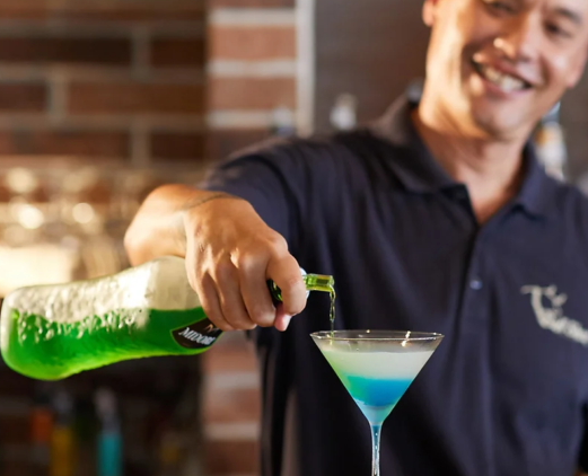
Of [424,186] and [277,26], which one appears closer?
[424,186]

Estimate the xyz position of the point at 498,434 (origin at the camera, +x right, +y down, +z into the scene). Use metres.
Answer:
(0.27, 0.26, 1.66)

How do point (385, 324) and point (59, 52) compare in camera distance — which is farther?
point (59, 52)

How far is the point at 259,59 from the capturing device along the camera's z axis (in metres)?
2.29

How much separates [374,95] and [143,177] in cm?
50

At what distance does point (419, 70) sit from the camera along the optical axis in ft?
8.05

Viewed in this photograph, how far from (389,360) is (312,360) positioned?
530 mm

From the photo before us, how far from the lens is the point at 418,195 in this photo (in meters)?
1.75

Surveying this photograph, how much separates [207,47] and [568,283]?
42.8 inches

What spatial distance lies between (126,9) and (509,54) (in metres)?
1.11

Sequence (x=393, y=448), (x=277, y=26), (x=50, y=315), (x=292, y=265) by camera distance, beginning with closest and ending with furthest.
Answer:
1. (x=292, y=265)
2. (x=50, y=315)
3. (x=393, y=448)
4. (x=277, y=26)

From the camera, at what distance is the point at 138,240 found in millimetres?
1386

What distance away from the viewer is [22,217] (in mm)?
2511

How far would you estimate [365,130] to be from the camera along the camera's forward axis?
1.85 meters

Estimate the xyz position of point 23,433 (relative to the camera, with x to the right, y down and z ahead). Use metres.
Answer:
(-0.56, 0.41, 2.62)

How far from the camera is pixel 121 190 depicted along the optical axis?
258cm

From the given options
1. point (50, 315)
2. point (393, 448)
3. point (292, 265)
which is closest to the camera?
point (292, 265)

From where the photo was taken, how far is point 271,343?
1.68 metres

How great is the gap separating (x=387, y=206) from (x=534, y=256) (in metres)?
0.22

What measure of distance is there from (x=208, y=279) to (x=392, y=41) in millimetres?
1435

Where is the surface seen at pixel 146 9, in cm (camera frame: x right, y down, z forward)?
(-31, -48, 261)

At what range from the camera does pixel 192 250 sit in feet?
3.79

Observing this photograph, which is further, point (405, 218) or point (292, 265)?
point (405, 218)
